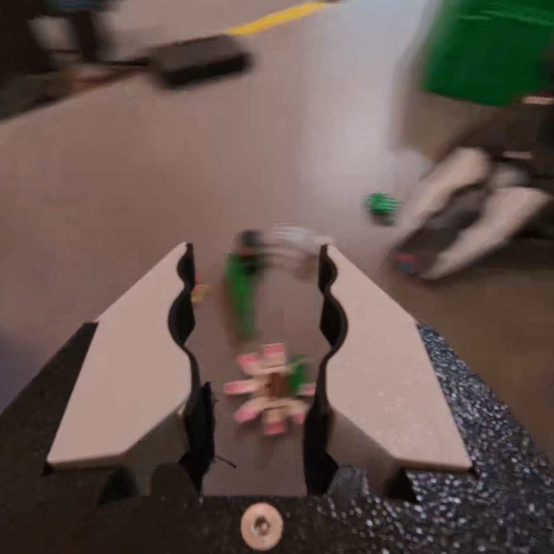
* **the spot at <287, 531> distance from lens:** 0.05 m
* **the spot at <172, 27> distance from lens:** 0.50 m
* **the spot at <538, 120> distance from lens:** 0.28 m
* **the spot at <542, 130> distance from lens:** 0.28 m
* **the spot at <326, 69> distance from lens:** 0.50 m
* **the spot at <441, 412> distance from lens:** 0.07 m
